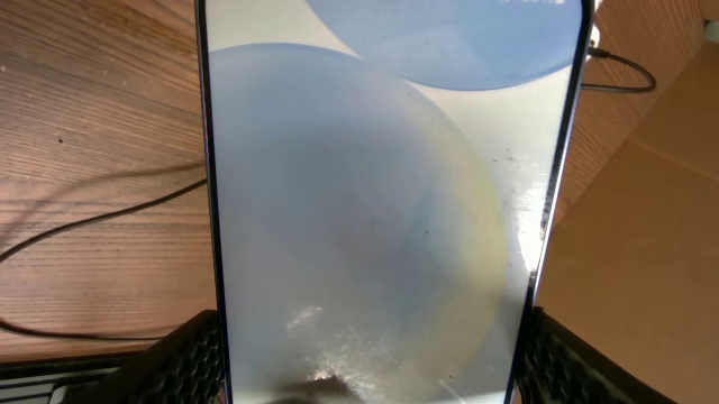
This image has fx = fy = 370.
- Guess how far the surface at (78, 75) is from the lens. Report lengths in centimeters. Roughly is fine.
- Estimated at 25 centimeters.
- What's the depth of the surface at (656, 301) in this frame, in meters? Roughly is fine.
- Roughly 0.68 meters.
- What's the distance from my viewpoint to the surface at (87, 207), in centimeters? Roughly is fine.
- Somewhere near 30 centimeters.
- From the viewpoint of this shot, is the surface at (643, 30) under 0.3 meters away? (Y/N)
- N.
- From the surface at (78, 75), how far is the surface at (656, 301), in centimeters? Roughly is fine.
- Around 90 centimeters.
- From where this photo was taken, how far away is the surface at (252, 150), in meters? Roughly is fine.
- Estimated at 0.08 meters.
